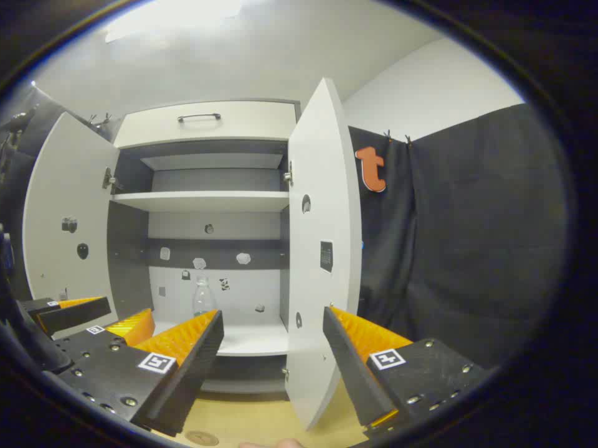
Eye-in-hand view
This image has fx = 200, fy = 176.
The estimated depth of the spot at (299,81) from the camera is 1.58m.
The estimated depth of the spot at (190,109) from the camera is 0.41m.
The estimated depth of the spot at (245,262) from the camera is 0.70m.
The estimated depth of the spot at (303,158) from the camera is 0.36m.
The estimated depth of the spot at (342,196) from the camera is 0.21m.
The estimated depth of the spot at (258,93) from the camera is 1.69m.
